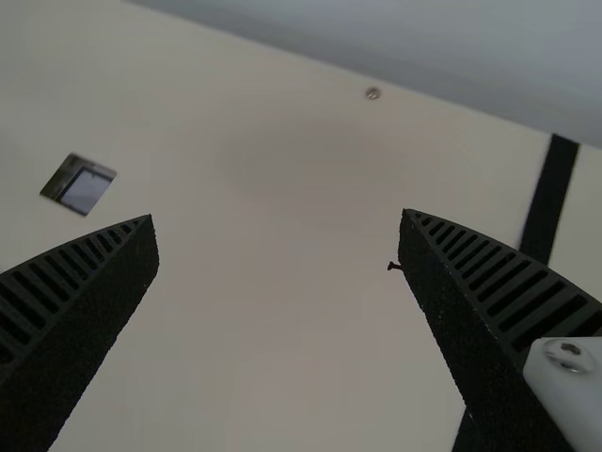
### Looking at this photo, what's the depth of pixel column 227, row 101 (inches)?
14.7 in or so.

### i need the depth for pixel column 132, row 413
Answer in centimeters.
The camera is 27.5 cm from pixel column 132, row 413.

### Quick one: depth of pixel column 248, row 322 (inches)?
Close to 11.5 in.

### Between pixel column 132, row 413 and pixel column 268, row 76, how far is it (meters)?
Straight line: 0.326 m.

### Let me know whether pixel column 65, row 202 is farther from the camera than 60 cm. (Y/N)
N

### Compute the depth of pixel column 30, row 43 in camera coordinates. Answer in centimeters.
It's roughly 43.0 cm from the lens.

